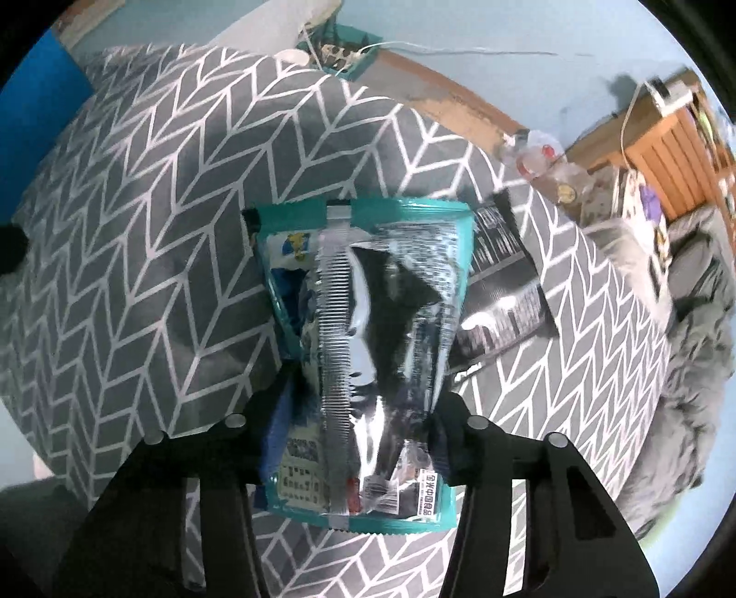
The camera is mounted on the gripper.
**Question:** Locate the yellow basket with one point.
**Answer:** I can't answer that: there isn't a yellow basket in the photo.

**Question:** Estimate the camera's range to the spot at pixel (264, 363).
**Answer:** 147mm

